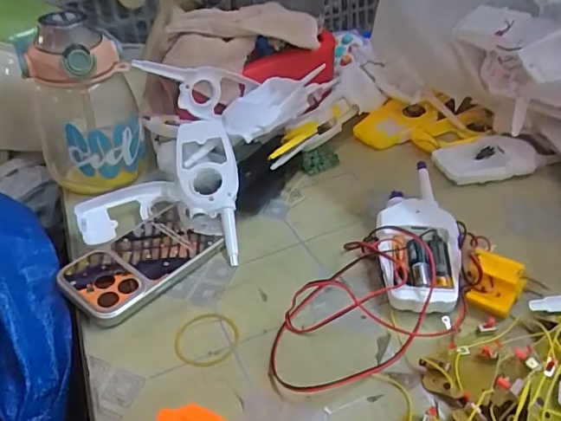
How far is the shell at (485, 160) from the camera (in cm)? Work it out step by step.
Edge pixels: (439, 170), (534, 149)
Actual size ≈ 10.2 cm
Size in pixels = √((534 − 439)² + (170 − 149)²) = 97 px
Focal length ≈ 500 px
Distance = focal length × actual size ÷ size in pixels = 500 × 10.2 ÷ 97 = 52.6 cm
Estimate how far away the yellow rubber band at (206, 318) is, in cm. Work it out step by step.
Edge pixels: (174, 340), (238, 340)
Actual size ≈ 4.9 cm
Size in pixels = 238 − 174 = 64 px
Distance = focal length × actual size ÷ size in pixels = 500 × 4.9 ÷ 64 = 38.3 cm
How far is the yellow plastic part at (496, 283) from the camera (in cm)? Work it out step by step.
Edge pixels: (474, 253), (525, 271)
Actual size ≈ 3.9 cm
Size in pixels = √((525 − 474)² + (271 − 253)²) = 54 px
Distance = focal length × actual size ÷ size in pixels = 500 × 3.9 ÷ 54 = 36.1 cm
